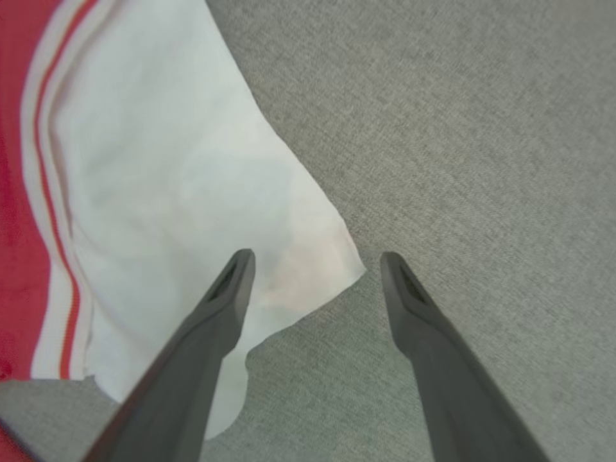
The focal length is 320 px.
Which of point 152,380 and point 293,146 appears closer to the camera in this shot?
point 152,380

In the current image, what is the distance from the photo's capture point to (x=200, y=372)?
0.069m

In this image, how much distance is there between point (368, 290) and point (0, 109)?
15.4 centimetres

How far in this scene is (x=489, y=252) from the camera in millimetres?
134

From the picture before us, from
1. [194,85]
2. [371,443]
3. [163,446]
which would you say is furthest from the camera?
[371,443]

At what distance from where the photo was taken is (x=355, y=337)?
0.130 meters

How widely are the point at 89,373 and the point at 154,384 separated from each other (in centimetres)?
8.7

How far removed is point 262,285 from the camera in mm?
124

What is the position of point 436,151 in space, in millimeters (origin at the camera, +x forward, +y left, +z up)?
(128, -53, 32)

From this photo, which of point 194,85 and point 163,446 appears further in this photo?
point 194,85

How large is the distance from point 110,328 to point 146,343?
16 mm

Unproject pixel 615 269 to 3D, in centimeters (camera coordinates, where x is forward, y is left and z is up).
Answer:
(14.3, -14.4, -1.8)

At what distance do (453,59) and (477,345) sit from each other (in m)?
0.122

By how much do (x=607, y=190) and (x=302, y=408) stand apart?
0.168 m

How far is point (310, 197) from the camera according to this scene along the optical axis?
0.122m

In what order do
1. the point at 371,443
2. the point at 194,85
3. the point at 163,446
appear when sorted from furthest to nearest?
1. the point at 371,443
2. the point at 194,85
3. the point at 163,446

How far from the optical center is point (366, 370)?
0.431ft

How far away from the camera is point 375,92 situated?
0.406 ft

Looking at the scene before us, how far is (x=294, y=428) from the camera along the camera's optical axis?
13.1cm

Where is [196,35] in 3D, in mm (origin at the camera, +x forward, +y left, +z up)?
(113, 41, 72)

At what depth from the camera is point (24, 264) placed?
0.113 m

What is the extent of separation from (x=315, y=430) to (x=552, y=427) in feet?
0.371
